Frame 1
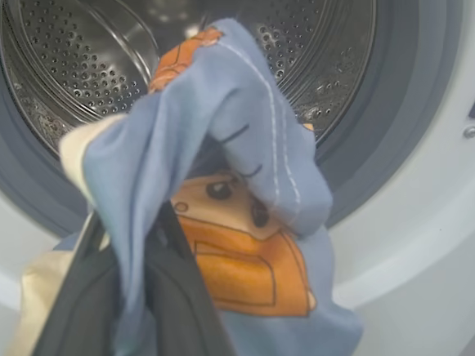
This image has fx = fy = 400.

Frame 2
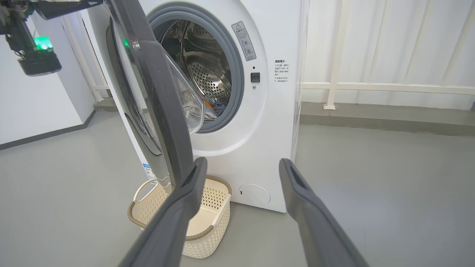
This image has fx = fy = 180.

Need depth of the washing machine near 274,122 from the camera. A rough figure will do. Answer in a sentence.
The distance from the camera to the washing machine near 274,122 is 427 millimeters.

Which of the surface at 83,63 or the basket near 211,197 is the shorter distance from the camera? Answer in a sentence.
In the comparison between the surface at 83,63 and the basket near 211,197, the closer to the camera is the basket near 211,197.

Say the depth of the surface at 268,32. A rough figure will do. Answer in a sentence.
The depth of the surface at 268,32 is 344 millimeters.

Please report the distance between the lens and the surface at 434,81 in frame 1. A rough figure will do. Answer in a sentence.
Measured from the camera, the surface at 434,81 in frame 1 is 265 millimeters away.

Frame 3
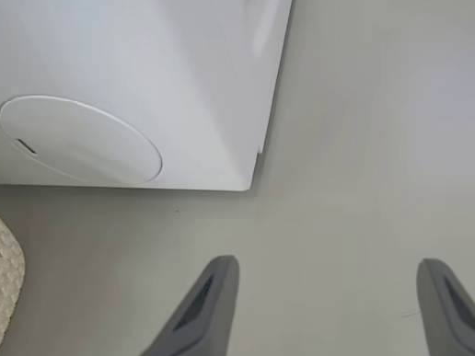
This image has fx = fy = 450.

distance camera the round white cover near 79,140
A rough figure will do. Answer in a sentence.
The depth of the round white cover near 79,140 is 312 millimeters.

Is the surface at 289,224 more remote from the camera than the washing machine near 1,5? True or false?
True

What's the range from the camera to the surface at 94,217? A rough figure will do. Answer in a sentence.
From the viewpoint of this photo, the surface at 94,217 is 377 millimeters away.

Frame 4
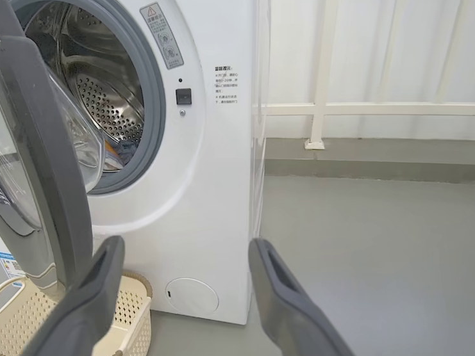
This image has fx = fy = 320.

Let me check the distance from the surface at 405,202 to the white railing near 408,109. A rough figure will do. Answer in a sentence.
The estimated distance from the white railing near 408,109 to the surface at 405,202 is 331 millimeters.

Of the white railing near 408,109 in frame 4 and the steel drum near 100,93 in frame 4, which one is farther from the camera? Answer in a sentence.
From the camera's viewpoint, the farther of the steel drum near 100,93 in frame 4 and the white railing near 408,109 in frame 4 is the white railing.

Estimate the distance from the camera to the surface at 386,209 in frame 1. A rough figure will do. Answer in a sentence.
Seen from the camera, the surface at 386,209 in frame 1 lies at a depth of 326 millimeters.

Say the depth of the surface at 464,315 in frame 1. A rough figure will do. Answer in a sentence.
Seen from the camera, the surface at 464,315 in frame 1 lies at a depth of 391 millimeters.

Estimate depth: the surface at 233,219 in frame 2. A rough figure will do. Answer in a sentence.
The range from the camera to the surface at 233,219 in frame 2 is 577 millimeters.

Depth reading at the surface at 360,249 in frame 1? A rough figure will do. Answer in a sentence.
The distance between the camera and the surface at 360,249 in frame 1 comes out to 346 millimeters.

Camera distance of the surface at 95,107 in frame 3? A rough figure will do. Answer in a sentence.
The surface at 95,107 in frame 3 is at a depth of 278 millimeters.

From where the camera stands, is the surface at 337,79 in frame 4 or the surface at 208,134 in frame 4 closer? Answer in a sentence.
Of the two, the surface at 337,79 in frame 4 and the surface at 208,134 in frame 4, the one nearest the camera is the surface at 208,134 in frame 4.

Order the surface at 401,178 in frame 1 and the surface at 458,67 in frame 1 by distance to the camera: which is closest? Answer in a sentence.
Of the surface at 401,178 in frame 1 and the surface at 458,67 in frame 1, the lower depth value goes to the surface at 458,67 in frame 1.

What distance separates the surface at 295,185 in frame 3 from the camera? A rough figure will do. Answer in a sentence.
The distance between the lens and the surface at 295,185 in frame 3 is 344 millimeters.

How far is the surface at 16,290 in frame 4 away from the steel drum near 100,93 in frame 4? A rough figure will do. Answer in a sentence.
The direct distance between the surface at 16,290 in frame 4 and the steel drum near 100,93 in frame 4 works out to 396 millimeters.

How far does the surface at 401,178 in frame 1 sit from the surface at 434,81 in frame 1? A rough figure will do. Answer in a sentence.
In the real scene, the surface at 434,81 in frame 1 and the surface at 401,178 in frame 1 are separated by 74 millimeters, point to point.

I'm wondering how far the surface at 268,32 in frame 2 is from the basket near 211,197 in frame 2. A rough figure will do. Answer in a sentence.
The basket near 211,197 in frame 2 and the surface at 268,32 in frame 2 sit about 503 millimeters from each other.

